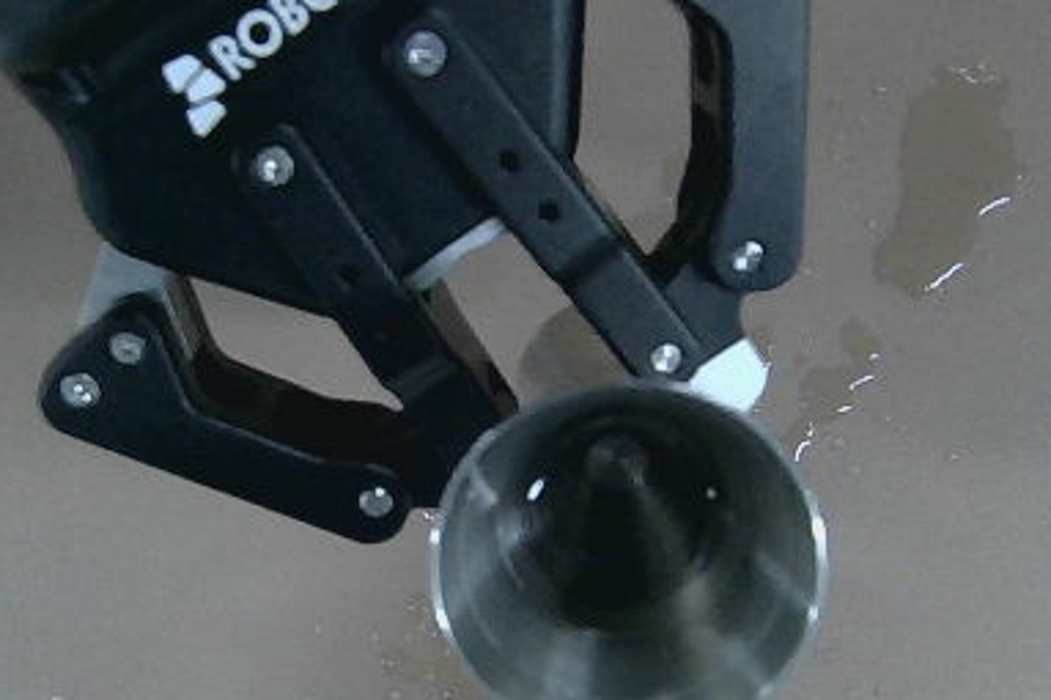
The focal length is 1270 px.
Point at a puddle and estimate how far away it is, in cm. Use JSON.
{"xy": [959, 146], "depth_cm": 34.5}
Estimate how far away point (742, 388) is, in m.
0.200
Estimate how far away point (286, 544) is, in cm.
37.6
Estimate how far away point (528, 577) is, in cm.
17.5
